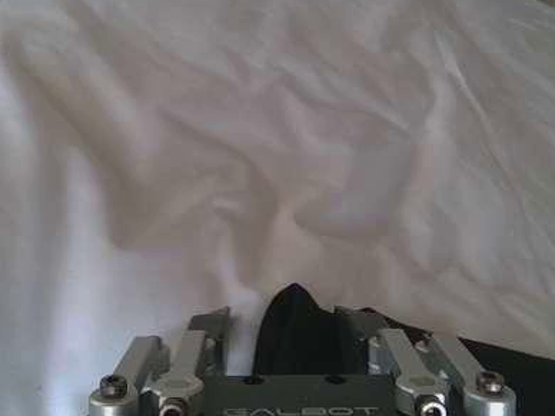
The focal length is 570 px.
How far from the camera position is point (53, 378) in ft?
0.608

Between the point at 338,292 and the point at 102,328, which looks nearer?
the point at 102,328

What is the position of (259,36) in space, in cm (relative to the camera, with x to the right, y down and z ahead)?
(-1.4, -13.7, 44.7)

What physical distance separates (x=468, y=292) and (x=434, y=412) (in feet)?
0.611

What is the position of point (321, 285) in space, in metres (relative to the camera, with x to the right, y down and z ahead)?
(0.019, 0.034, 0.252)

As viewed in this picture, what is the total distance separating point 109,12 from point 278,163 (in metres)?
0.172

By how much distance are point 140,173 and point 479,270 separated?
200mm

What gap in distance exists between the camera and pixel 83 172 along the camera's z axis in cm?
24.4

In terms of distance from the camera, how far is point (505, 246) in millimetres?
358

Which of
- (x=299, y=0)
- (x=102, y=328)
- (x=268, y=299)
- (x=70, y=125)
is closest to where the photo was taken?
(x=102, y=328)

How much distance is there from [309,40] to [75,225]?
33.2 centimetres

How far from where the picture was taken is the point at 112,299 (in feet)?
0.697

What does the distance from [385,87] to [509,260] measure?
19.4 cm

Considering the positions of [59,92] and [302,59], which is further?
[302,59]

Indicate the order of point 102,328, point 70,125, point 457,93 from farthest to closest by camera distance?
point 457,93
point 70,125
point 102,328

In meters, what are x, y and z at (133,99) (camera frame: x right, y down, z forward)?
(-0.080, -0.060, 0.310)

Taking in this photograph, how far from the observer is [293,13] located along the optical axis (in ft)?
1.793

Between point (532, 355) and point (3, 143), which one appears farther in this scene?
point (532, 355)

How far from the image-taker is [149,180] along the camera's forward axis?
10.52 inches

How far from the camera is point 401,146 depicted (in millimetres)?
408

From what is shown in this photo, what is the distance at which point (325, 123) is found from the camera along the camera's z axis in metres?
0.387

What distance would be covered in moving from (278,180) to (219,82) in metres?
0.092

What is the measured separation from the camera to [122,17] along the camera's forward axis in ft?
1.274
